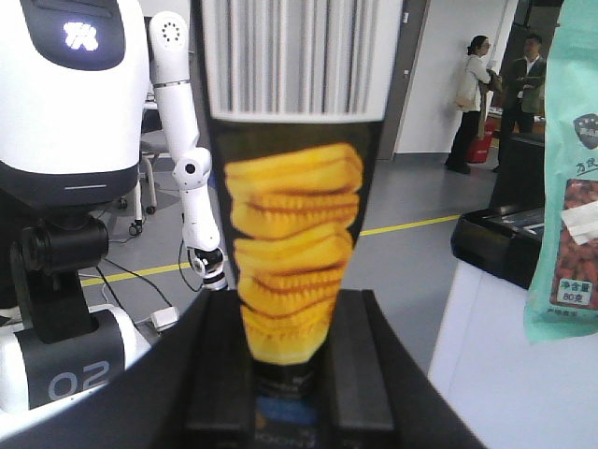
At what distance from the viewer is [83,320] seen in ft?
3.497

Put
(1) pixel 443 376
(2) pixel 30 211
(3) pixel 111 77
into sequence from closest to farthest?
(2) pixel 30 211 < (3) pixel 111 77 < (1) pixel 443 376

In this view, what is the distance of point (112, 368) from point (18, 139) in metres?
0.545

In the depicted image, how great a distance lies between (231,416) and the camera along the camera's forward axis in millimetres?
74

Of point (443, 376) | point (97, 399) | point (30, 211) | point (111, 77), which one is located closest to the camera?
point (97, 399)

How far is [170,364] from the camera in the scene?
0.080 meters

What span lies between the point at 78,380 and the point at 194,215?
0.440 meters

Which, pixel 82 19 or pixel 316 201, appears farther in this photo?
pixel 82 19

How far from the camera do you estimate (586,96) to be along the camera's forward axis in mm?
247

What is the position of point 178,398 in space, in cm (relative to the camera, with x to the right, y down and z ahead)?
(-1.7, 3.0, 7.2)

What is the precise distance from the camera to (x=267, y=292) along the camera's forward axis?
0.081 metres

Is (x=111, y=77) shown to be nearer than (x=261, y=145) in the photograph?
No

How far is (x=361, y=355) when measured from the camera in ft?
0.282

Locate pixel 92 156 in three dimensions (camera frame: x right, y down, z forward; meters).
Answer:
(-0.353, -0.086, 0.828)

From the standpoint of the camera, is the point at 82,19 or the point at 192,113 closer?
the point at 82,19

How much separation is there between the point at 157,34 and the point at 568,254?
0.902m

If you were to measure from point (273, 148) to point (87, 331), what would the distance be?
3.663 ft

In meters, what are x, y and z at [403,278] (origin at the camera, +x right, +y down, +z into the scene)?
(0.624, 0.401, 2.514)

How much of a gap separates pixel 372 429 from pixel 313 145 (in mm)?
45

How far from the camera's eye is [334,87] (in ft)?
0.233

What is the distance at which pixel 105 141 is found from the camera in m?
0.835

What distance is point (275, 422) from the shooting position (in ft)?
0.309

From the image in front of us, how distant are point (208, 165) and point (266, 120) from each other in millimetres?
1021
